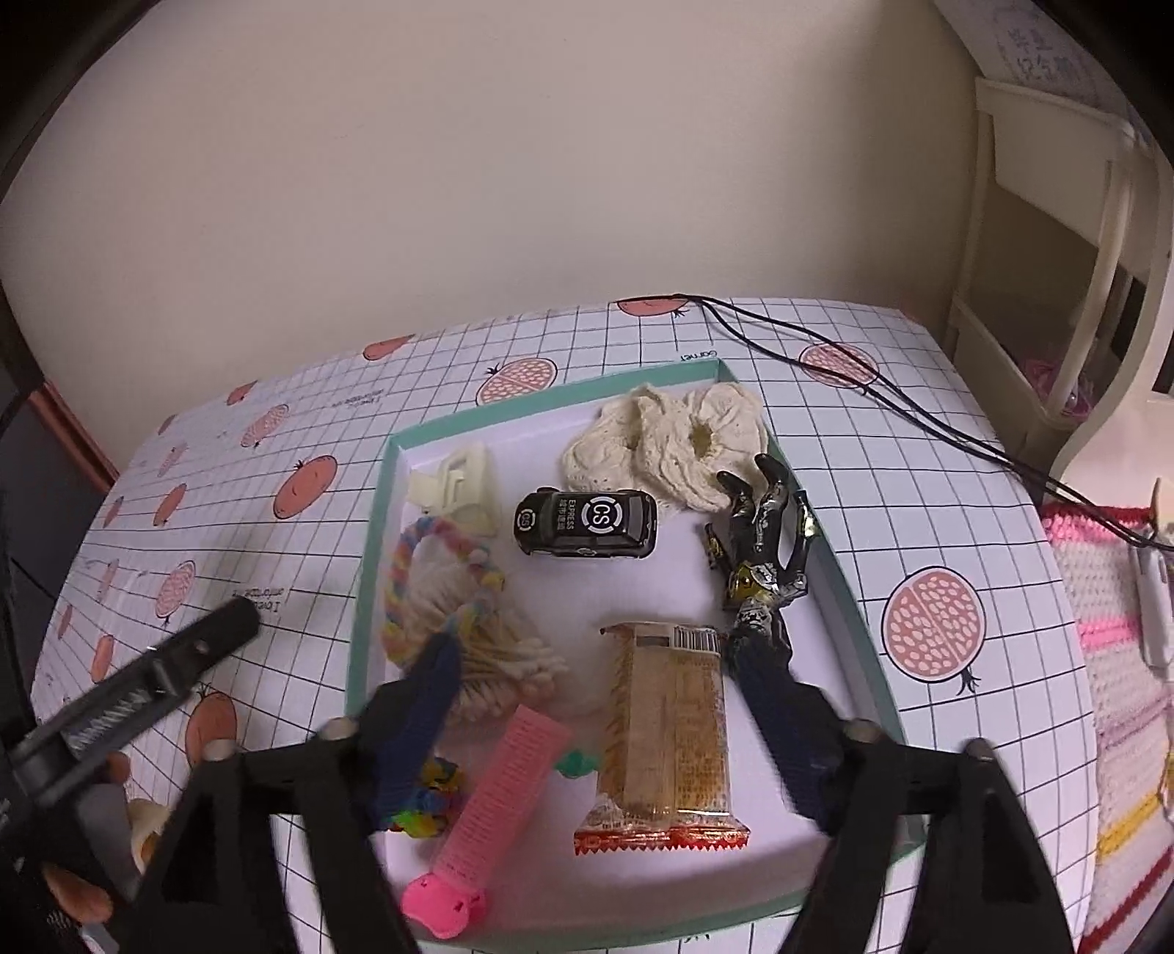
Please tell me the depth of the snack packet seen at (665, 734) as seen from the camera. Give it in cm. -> Roughly 13.9 centimeters.
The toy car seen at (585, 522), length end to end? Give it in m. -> Somewhere around 0.073 meters.
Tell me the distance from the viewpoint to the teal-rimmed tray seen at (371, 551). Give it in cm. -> It's about 23.4 centimeters away.
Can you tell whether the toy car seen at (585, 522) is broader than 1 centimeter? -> yes
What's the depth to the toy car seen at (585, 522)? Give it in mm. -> Somewhere near 210 millimeters.
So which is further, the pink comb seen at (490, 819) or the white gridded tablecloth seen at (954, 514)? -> My answer is the white gridded tablecloth.
